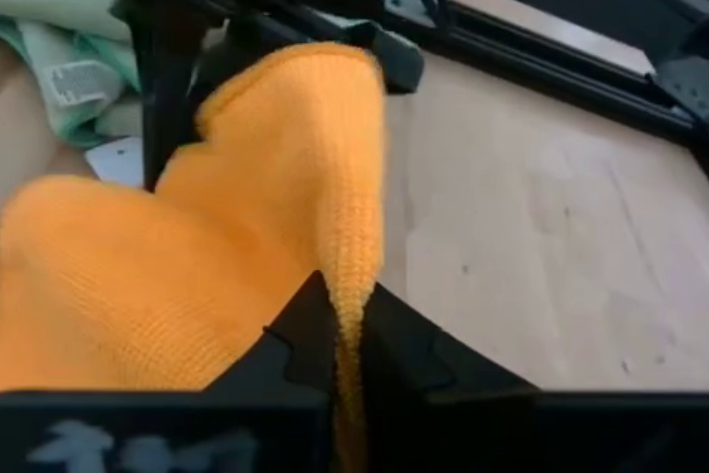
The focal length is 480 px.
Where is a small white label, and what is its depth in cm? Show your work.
Pixel: (85, 82)
Endpoints: (48, 82), (122, 85)
Apparent span = √((122 - 48)² + (85 - 82)²) = 74 px
Real span ≈ 3.5 cm
Distance from the camera = focal length × real span / apparent span = 480 × 3.5 / 74 = 22.7 cm
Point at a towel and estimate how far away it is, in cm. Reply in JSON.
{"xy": [29, 5], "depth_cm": 25.0}
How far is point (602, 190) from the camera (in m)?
0.37
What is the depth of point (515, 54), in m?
0.43
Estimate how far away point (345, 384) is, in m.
0.09
